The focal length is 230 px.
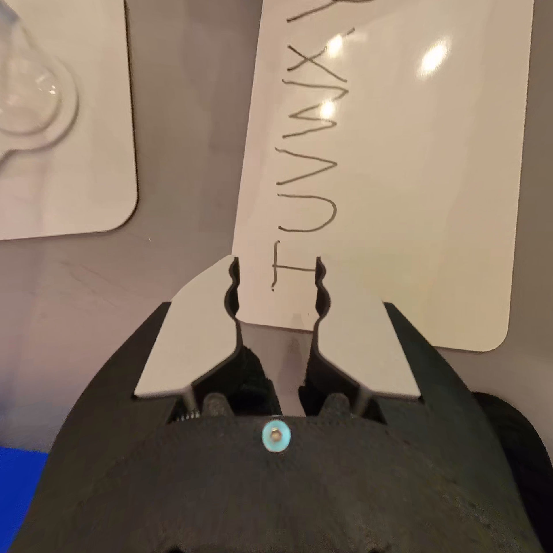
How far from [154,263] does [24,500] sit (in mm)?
168

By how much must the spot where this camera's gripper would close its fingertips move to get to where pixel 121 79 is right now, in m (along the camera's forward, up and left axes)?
(0.055, 0.158, 0.132)

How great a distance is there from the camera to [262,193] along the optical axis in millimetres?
196

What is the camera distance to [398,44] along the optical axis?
19.7cm

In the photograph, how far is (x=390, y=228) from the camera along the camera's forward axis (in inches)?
7.56

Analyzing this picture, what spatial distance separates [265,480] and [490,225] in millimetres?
244

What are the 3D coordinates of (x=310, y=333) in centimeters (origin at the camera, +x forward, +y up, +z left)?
(19.1, -4.6, -2.8)

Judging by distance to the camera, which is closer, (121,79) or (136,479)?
(136,479)

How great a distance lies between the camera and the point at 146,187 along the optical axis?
0.197m

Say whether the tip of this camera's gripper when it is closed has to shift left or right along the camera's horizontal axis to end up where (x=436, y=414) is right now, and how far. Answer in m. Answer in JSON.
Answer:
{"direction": "right", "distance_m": 0.038}

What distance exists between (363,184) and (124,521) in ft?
0.715

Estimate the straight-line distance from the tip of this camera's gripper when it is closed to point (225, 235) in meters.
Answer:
0.072

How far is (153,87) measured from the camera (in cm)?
20.0

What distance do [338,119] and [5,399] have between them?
361 millimetres

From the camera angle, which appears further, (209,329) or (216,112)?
(216,112)

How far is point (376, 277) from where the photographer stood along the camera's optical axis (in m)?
0.191

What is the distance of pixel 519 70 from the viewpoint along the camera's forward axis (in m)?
0.195

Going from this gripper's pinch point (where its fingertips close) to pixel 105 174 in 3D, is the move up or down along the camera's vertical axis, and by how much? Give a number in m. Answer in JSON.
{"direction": "up", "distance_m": 0.075}

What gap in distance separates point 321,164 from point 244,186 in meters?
0.068

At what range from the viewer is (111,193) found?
0.639 feet

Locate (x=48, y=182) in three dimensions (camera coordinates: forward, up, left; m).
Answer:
(0.194, 0.079, 0.191)

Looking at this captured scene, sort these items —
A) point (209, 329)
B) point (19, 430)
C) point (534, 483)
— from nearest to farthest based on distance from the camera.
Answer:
point (209, 329) → point (534, 483) → point (19, 430)

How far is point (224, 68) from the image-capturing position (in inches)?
7.87

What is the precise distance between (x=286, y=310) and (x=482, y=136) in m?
0.218

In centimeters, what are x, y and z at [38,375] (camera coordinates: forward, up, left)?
(19.2, -8.2, 19.7)

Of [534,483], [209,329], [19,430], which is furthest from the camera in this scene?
[19,430]

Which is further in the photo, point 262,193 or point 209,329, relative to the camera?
point 262,193
